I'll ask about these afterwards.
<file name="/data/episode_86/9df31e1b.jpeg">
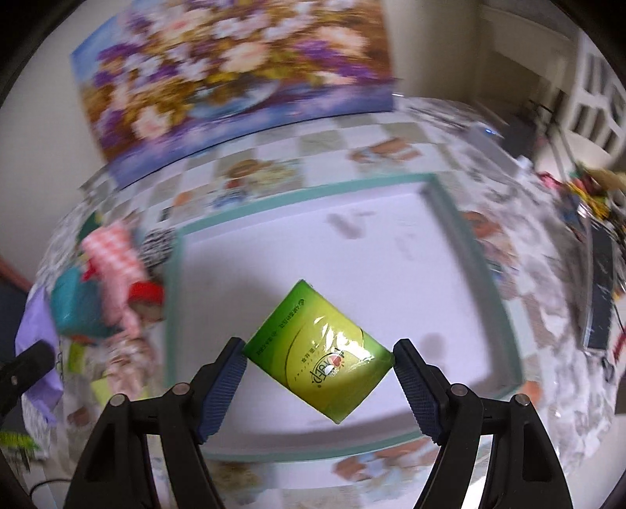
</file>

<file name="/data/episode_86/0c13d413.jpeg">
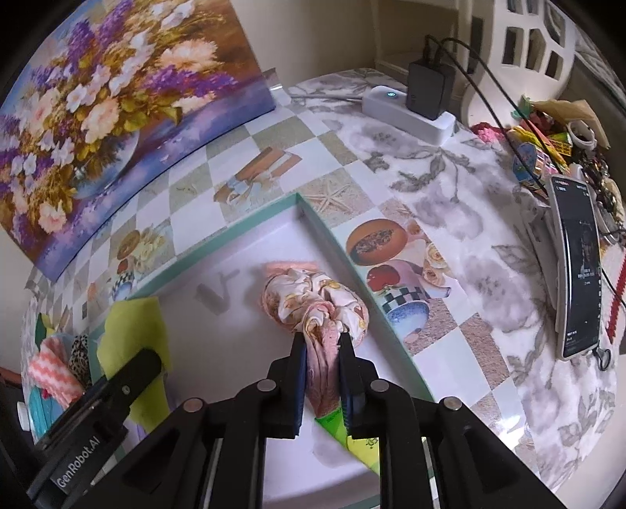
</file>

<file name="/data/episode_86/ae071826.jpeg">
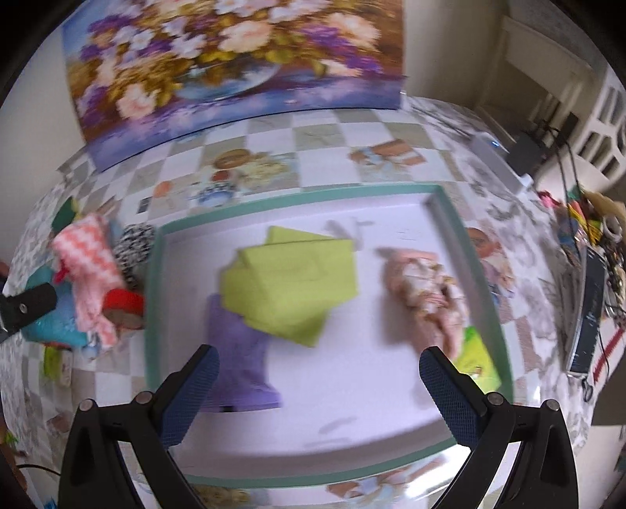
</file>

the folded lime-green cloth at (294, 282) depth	6.8 in
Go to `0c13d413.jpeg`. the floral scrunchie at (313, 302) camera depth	5.1 in
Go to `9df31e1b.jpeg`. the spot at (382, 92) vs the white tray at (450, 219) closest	The white tray at (450, 219)
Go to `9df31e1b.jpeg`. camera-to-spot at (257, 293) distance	8.7 in
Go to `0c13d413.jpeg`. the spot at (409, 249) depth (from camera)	7.3 in
